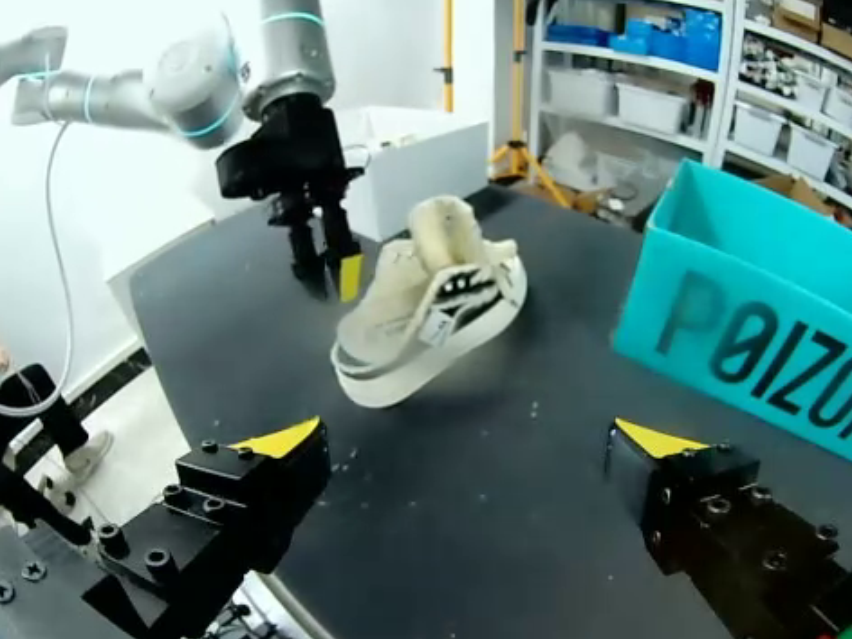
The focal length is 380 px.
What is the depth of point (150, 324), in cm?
42.9
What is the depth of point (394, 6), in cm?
151.2
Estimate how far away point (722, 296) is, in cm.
28.7
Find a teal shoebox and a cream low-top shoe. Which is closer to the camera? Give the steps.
Teal shoebox: pixel (778, 336), depth ≈ 26.2 cm
Cream low-top shoe: pixel (423, 311), depth ≈ 34.3 cm
Comparison: 26.2 < 34.3
Answer: teal shoebox
